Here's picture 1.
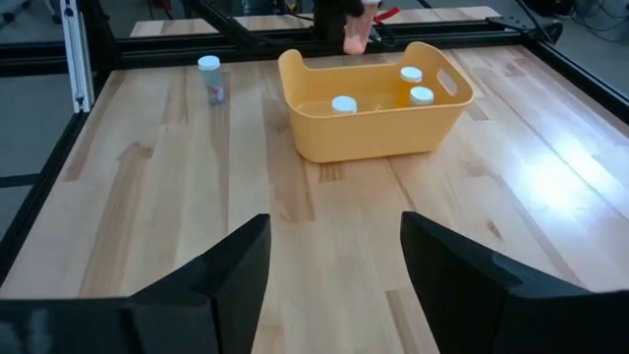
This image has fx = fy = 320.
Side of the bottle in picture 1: right.
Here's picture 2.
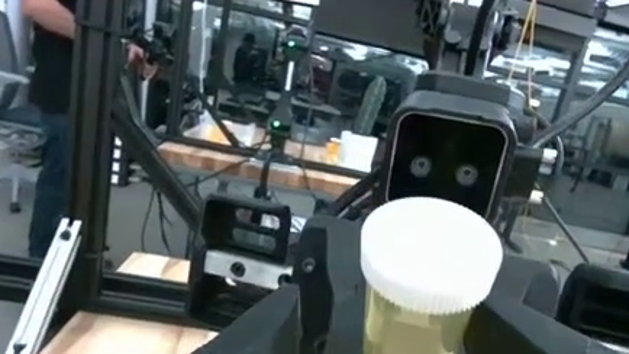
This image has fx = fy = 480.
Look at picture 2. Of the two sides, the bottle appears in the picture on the right.
